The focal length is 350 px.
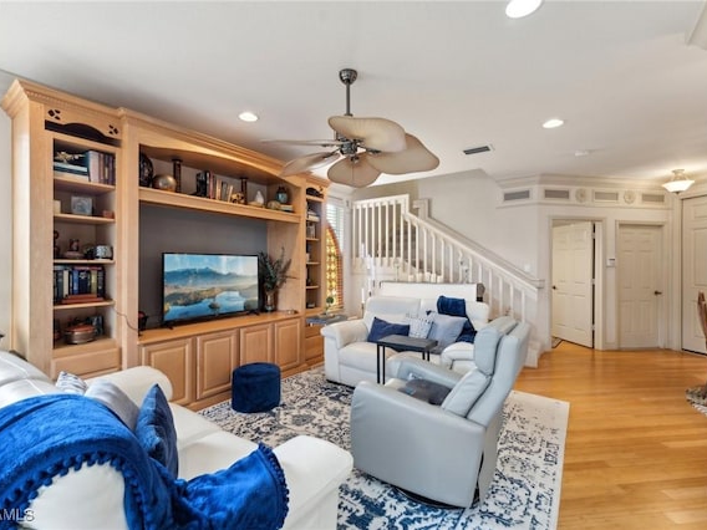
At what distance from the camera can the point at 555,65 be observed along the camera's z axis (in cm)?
226

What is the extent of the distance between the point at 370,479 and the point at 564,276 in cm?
544

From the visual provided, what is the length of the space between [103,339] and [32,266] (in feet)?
2.45

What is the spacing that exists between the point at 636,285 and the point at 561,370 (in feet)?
7.78

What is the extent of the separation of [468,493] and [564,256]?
18.0 feet

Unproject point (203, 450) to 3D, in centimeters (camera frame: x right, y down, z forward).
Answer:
(-71, 88, 164)

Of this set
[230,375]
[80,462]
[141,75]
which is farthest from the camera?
[230,375]

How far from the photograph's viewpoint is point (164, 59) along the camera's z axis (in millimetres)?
2126

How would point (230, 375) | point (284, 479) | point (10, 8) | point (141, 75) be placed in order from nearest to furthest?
1. point (284, 479)
2. point (10, 8)
3. point (141, 75)
4. point (230, 375)

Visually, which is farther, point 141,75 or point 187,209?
point 187,209

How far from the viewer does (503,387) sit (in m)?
1.76

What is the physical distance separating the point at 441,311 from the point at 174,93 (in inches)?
130

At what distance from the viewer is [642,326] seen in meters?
5.57

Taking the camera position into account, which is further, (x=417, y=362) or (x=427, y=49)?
(x=417, y=362)

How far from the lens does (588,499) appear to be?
2029 millimetres

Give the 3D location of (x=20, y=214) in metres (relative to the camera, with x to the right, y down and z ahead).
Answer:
(-2.22, -0.34, 2.28)

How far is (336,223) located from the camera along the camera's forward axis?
601cm

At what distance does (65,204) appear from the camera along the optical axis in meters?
2.69

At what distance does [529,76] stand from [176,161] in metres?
3.04

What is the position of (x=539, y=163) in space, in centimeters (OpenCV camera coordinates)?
(236, -129, 451)

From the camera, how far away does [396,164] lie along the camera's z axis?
2.38 meters

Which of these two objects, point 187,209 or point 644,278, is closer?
point 187,209

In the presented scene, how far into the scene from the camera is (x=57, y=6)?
5.53 feet
